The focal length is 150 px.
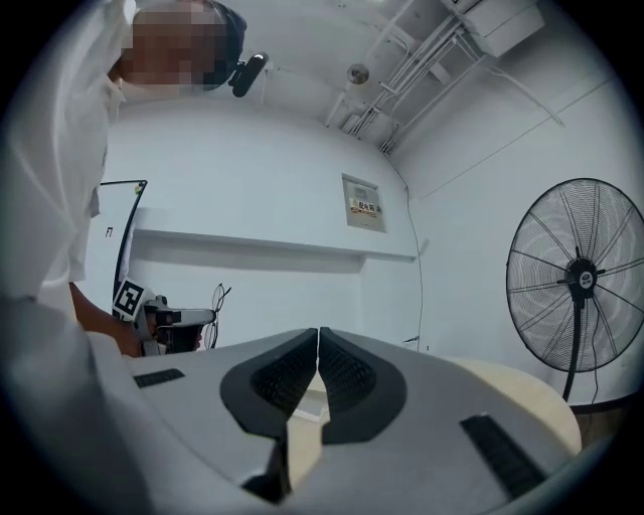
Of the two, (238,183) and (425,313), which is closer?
(238,183)

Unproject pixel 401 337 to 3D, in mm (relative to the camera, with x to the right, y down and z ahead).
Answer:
(726, 739, 1189)

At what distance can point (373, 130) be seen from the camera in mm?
1587

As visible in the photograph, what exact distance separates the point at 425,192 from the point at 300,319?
1806mm

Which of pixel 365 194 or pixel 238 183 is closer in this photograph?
pixel 238 183

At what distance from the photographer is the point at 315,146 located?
4.311 ft

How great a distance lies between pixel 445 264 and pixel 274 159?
5.892 feet

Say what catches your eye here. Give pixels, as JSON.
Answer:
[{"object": "glasses", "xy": [220, 301]}]

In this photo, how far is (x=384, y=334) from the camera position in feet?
3.693

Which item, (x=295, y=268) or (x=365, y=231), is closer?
(x=295, y=268)

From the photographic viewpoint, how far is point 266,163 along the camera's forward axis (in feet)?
3.423

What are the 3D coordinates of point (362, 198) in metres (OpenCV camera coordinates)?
(0.402, -0.562, 1.414)

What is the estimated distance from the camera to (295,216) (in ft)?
3.343

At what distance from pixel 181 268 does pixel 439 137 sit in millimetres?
2675

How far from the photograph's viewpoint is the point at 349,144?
1564 mm

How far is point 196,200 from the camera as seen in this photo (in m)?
0.777

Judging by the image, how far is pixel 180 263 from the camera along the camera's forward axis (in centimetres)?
78.0

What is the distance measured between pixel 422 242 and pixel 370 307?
95.6 centimetres
